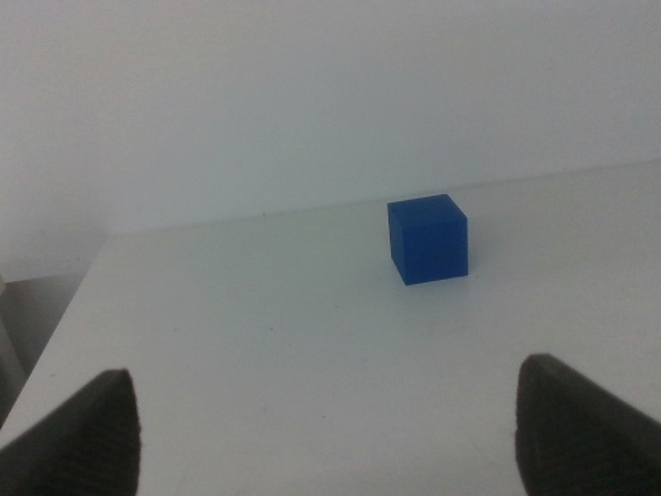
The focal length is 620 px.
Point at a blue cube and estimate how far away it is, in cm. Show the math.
Pixel: (427, 219)
Edges: (423, 199), (435, 280)
Apparent size = √((435 − 423)² + (280 − 199)²) = 82 px
Real size ≈ 6.7 cm
Distance from the camera = focal length × real size ÷ apparent size = 620 × 6.7 ÷ 82 = 50.7 cm
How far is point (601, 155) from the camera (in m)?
0.643
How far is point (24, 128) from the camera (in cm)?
61.0
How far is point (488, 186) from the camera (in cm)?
64.8
